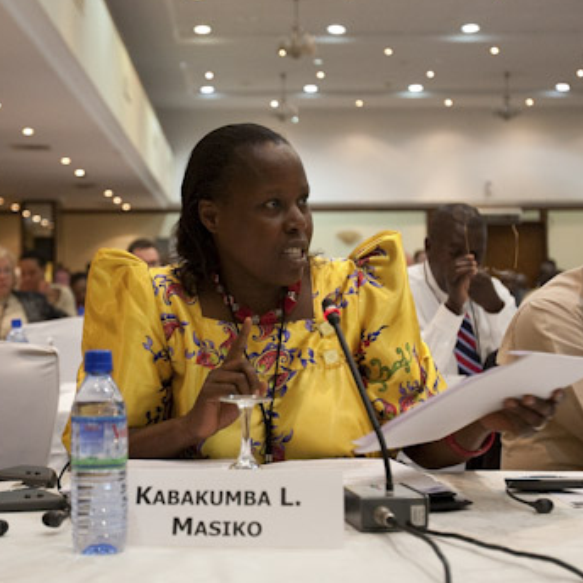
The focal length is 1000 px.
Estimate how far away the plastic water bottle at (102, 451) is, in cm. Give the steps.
Edge pixels: (99, 350), (98, 555)
Actual span ≈ 22.4 cm
Apparent span = √((99 - 98)² + (555 - 350)²) = 205 px
Distance = focal length × actual span / apparent span = 1000 × 22.4 / 205 = 109.3 cm
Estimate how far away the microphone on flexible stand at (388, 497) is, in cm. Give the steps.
Edge pixels: (337, 306), (360, 531)
Actual span ≈ 25.7 cm
Apparent span = √((360 - 337)² + (531 - 306)²) = 226 px
Distance = focal length × actual span / apparent span = 1000 × 25.7 / 226 = 113.7 cm
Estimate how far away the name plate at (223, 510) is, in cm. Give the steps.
Edge pixels: (128, 505), (343, 506)
Actual span ≈ 23.2 cm
Apparent span = √((343 - 128)² + (506 - 505)²) = 215 px
Distance = focal length × actual span / apparent span = 1000 × 23.2 / 215 = 107.9 cm
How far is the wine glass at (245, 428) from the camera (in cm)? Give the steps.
Edge pixels: (242, 395), (241, 469)
Actual span ≈ 10.6 cm
Apparent span = √((242 - 241)² + (469 - 395)²) = 74 px
Distance = focal length × actual span / apparent span = 1000 × 10.6 / 74 = 143.2 cm
